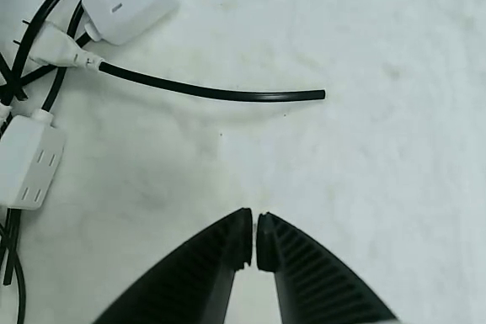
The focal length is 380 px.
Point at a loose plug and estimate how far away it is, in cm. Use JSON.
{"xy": [59, 47], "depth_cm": 21.1}
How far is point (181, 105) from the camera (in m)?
0.22
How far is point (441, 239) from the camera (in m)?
0.20
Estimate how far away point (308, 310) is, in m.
0.09
